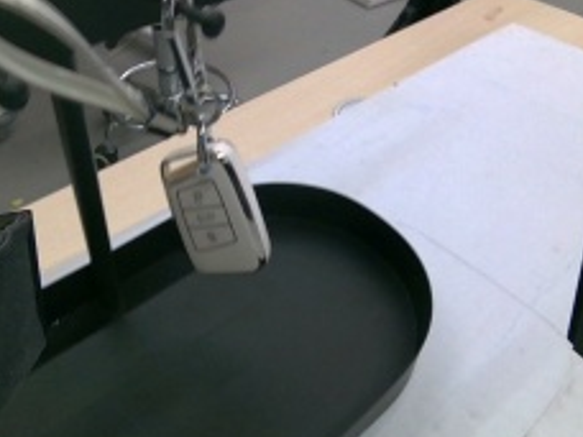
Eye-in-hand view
the depth at the silver key fob at 216,210?
Answer:
24.1 cm, roughly.
The pale hook at 44,39 and pixel 131,264: how much farther off is the second one?
Answer:
14.2 cm more distance.
Along the viewing direction, how far away is the thin black post at 90,205?
Answer:
Its depth is about 24.5 cm.
Along the viewing direction, how far away is pixel 164,113?
Answer:
20.2 cm, roughly.
In this image, is pixel 364,175 over 21 cm away from the camera?
Answer:
yes
